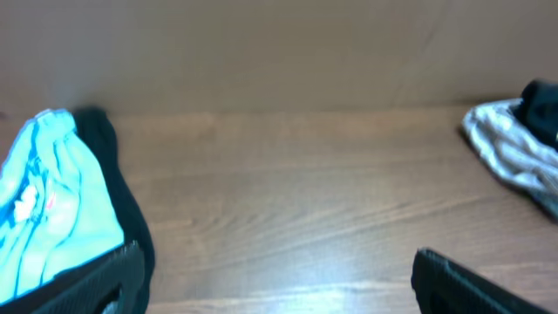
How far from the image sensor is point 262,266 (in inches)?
16.40

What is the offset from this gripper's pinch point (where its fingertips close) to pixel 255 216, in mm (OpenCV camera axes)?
(-39, 63, 370)

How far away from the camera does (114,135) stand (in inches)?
20.75

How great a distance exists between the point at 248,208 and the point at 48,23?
412 mm

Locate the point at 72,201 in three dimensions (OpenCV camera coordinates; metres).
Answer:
(-0.310, 0.065, 0.419)

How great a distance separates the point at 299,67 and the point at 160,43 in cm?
24.6

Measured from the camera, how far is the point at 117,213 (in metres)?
0.424

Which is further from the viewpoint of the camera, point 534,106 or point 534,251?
point 534,106

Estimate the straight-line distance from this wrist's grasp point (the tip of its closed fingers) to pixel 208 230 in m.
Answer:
0.376

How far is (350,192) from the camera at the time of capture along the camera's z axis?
508mm

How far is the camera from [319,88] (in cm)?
59.1

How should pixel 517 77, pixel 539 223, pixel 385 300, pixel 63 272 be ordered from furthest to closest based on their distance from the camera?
pixel 517 77 → pixel 539 223 → pixel 385 300 → pixel 63 272

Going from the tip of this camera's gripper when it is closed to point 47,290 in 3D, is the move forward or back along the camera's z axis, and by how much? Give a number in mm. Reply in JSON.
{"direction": "back", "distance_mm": 34}

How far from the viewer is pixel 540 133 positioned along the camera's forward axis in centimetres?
49.7

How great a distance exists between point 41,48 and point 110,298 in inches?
21.38

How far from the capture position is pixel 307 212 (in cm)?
47.8

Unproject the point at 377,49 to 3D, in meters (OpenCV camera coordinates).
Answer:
(0.180, -0.202, 0.526)

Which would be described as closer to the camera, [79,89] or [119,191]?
[119,191]

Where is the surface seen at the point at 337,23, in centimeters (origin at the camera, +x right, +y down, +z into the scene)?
(9.7, -22.5, 47.4)

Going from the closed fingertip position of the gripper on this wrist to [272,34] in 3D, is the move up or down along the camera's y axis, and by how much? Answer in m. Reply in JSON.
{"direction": "up", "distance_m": 0.241}

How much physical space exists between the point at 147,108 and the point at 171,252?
31.3 cm

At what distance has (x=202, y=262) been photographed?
41.3cm

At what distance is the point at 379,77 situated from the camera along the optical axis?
58.5 centimetres

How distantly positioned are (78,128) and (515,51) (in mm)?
868

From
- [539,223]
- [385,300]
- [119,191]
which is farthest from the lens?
[539,223]

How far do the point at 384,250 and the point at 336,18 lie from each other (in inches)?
15.04

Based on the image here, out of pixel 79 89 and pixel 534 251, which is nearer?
pixel 534 251
